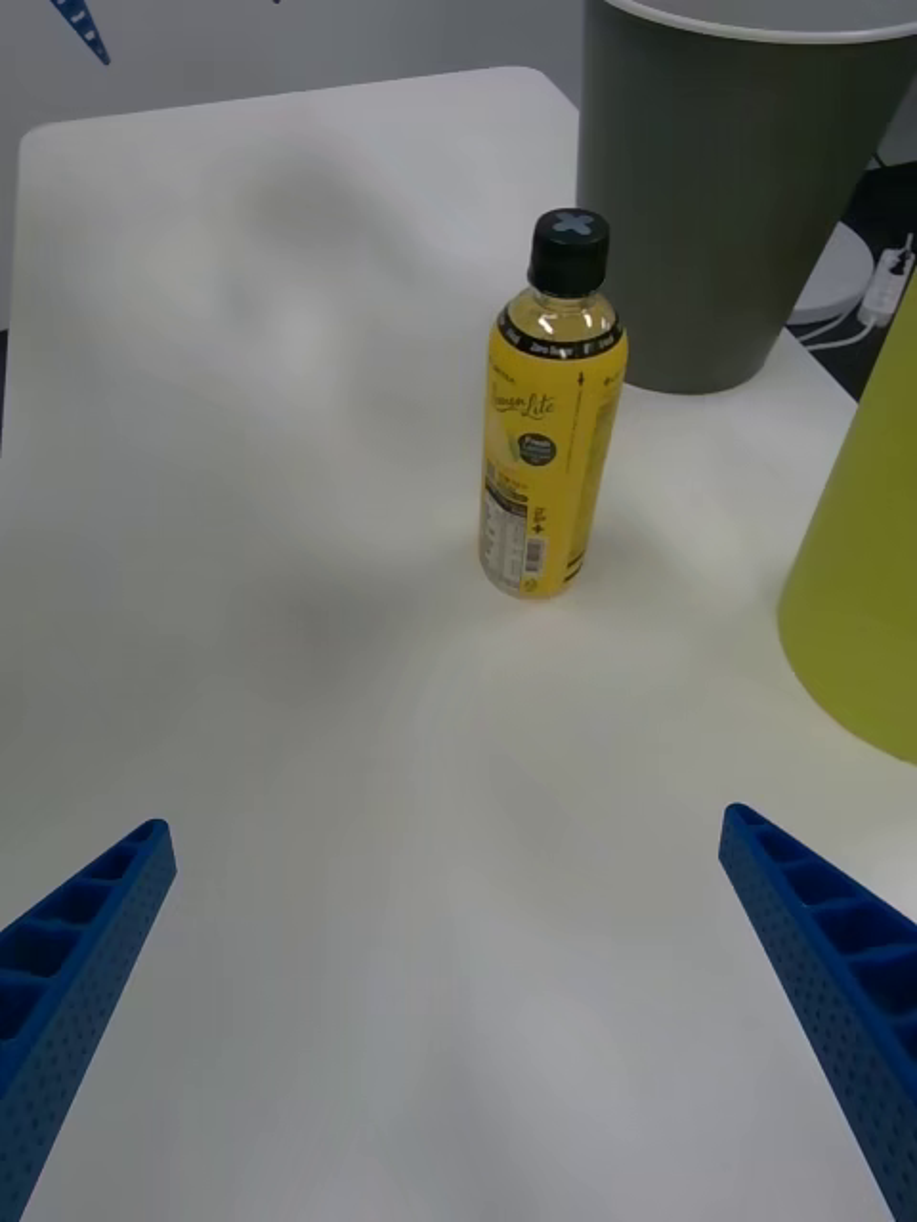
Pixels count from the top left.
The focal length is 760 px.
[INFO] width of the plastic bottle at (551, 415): 60 millimetres
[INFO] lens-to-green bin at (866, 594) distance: 343 millimetres
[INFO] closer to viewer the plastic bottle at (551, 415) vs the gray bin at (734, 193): the plastic bottle
